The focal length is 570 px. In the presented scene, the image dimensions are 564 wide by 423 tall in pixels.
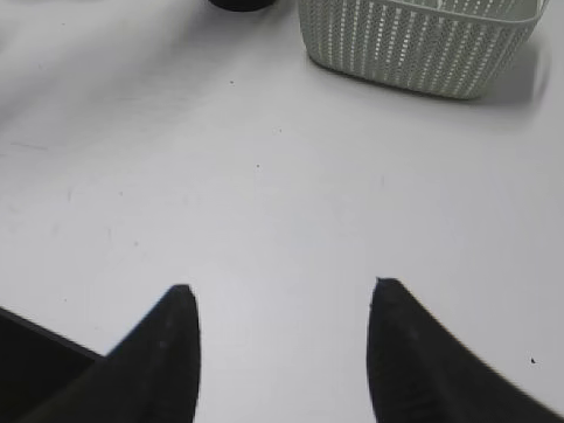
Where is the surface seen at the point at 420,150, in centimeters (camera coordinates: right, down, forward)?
(11.5, -5.1, 47.1)

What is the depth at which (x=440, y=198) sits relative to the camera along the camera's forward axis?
438 mm

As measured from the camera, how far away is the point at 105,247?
1.317 feet

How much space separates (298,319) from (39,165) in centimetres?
23.5

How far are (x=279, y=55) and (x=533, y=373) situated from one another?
1.143ft

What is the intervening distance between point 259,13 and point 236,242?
0.929 feet

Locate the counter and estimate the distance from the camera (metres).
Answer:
(303, 194), 0.436 metres

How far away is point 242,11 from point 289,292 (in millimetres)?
330

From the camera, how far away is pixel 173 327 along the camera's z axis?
96 mm

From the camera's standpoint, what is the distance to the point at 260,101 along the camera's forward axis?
0.50 metres

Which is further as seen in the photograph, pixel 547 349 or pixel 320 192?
pixel 320 192

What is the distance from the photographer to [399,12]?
44.7cm

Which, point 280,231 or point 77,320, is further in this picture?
point 280,231

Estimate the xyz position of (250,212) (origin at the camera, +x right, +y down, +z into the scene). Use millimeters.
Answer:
(-23, 0, 424)

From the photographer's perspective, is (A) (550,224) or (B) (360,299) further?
(A) (550,224)

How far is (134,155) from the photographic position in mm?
455

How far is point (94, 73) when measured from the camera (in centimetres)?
51.4

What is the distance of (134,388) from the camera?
8.0cm
